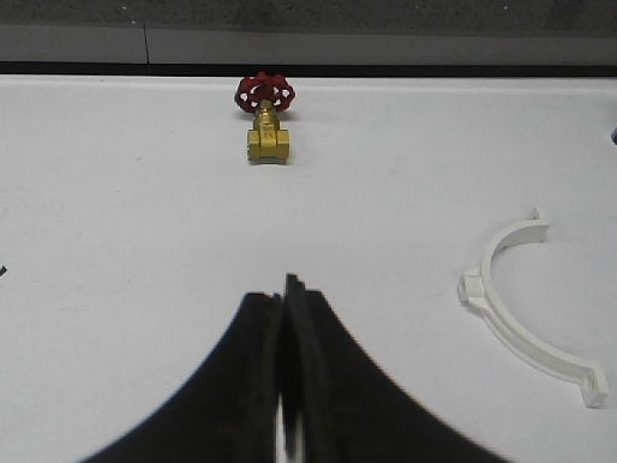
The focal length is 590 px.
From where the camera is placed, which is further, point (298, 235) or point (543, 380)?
point (298, 235)

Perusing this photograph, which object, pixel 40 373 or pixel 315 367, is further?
pixel 40 373

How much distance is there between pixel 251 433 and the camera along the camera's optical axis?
0.233 feet

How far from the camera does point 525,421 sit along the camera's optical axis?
363mm

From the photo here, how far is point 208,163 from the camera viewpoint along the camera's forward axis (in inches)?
19.17

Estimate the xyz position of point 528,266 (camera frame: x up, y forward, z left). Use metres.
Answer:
(-0.025, 0.440, -0.160)

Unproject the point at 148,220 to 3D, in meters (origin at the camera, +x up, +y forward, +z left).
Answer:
(0.009, 0.441, 0.121)

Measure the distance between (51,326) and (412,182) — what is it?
29.3 centimetres

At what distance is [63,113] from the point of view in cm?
51.3

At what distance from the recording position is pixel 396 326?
1.305 ft

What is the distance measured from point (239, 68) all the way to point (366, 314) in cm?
29.7

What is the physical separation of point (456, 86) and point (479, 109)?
0.129 feet

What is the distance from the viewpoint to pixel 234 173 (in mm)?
482

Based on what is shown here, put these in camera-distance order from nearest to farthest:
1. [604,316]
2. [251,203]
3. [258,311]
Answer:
1. [258,311]
2. [604,316]
3. [251,203]

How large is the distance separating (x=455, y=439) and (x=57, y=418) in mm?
322

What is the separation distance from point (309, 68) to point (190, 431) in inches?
21.40

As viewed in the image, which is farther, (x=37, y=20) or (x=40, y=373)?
(x=37, y=20)

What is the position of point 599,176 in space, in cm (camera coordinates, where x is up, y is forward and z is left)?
(4.6, 50.0, -24.0)

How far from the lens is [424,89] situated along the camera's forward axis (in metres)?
0.57

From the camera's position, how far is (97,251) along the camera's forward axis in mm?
417

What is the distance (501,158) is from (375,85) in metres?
0.14

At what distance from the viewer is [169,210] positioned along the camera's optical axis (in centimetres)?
44.9

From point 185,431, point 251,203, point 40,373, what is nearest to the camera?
point 185,431
